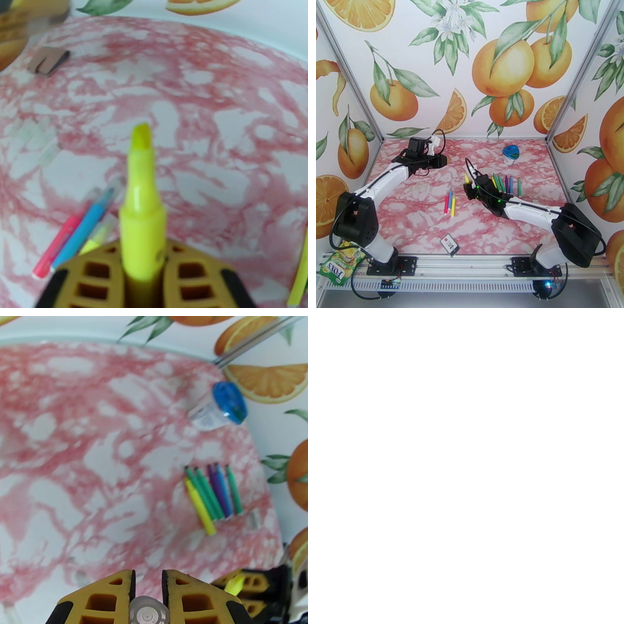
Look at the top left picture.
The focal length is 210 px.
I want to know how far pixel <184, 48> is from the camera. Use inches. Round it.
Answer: 14 in
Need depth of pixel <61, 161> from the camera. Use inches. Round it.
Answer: 10 in
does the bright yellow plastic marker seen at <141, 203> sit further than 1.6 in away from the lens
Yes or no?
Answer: Yes
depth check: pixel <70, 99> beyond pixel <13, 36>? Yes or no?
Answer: Yes
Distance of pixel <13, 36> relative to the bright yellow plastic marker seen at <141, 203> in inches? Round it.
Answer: 5 in
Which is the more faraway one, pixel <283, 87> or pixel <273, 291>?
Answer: Pixel <283, 87>
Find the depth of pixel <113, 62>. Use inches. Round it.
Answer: 14 in
